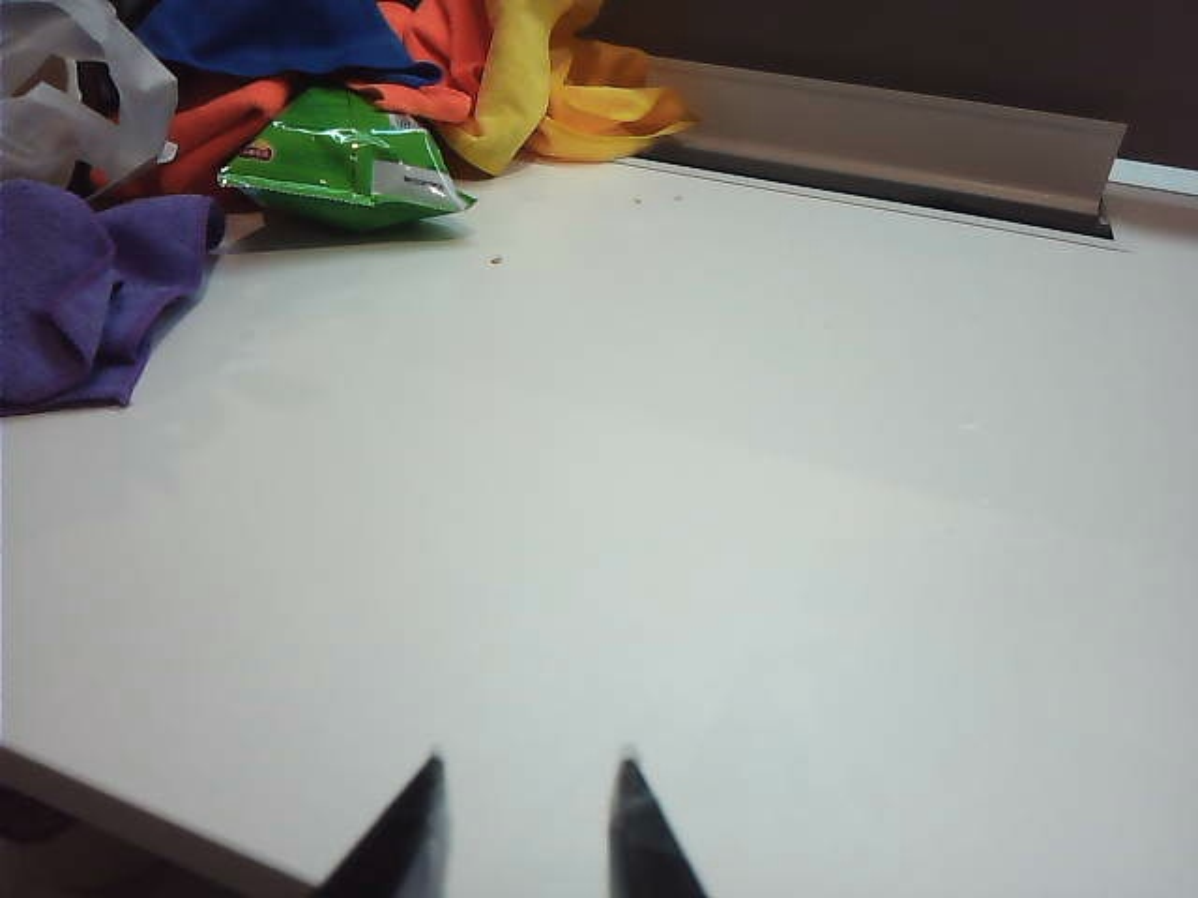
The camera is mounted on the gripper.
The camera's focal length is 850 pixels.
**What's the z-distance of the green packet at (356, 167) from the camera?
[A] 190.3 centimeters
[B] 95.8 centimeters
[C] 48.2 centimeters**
[C] 48.2 centimeters

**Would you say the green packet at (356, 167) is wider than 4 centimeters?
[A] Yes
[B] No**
[A] Yes

